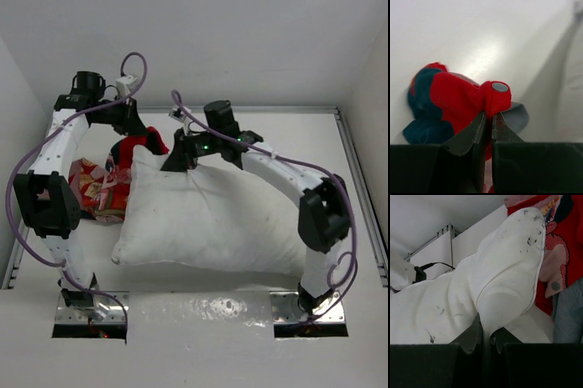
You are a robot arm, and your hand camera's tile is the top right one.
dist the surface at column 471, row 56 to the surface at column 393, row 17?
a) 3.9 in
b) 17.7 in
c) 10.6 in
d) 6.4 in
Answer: d
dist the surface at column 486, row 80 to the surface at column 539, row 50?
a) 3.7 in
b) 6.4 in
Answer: b
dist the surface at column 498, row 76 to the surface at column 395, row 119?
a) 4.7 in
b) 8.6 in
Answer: b
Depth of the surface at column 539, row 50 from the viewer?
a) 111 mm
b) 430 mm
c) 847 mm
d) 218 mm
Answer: b
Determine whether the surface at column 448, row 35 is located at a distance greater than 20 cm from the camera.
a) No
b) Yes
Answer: b
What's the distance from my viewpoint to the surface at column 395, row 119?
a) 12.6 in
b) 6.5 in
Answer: a
